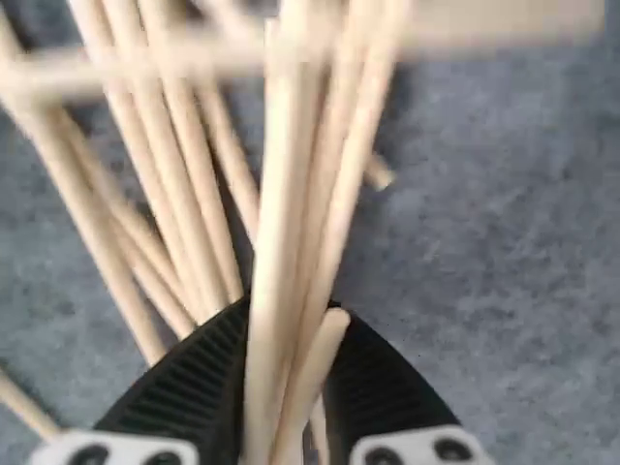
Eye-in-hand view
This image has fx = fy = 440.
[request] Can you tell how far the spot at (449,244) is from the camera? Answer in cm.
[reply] The spot at (449,244) sits about 11.2 centimetres away.
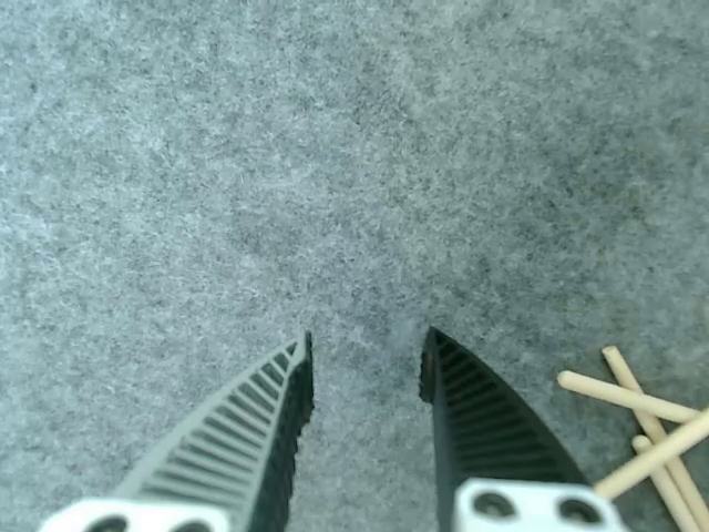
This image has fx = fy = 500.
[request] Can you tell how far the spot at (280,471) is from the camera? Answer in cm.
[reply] The spot at (280,471) sits about 9.5 centimetres away.
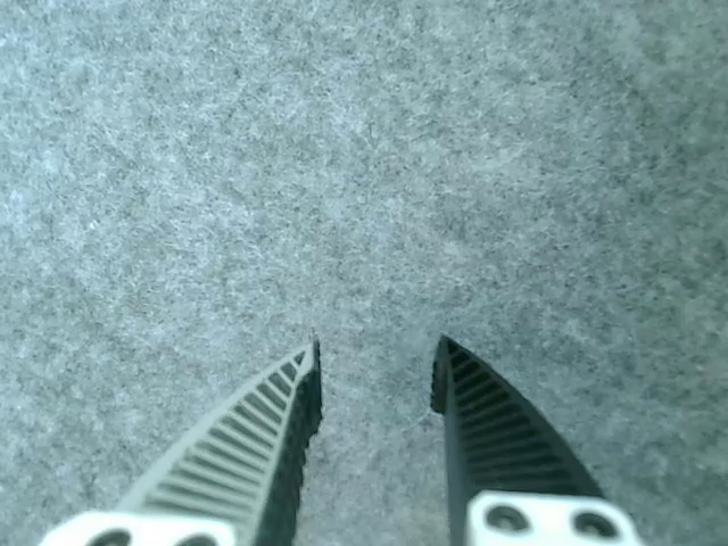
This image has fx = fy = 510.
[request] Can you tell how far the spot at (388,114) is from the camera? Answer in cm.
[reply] The spot at (388,114) sits about 15.4 centimetres away.
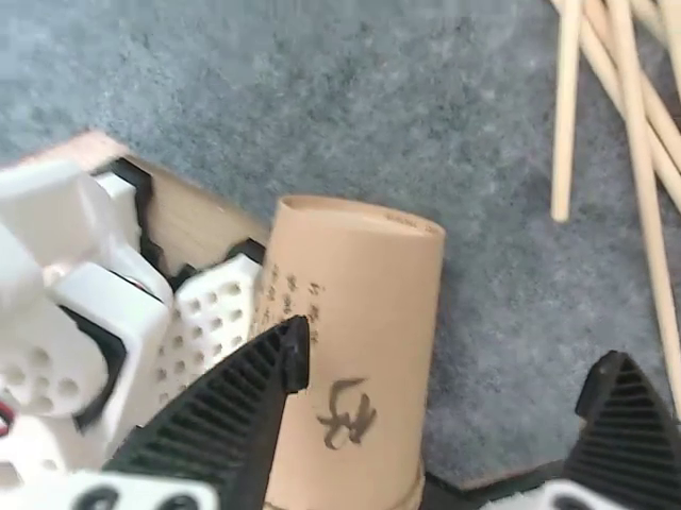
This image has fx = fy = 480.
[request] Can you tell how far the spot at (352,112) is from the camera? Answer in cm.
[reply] The spot at (352,112) sits about 16.4 centimetres away.
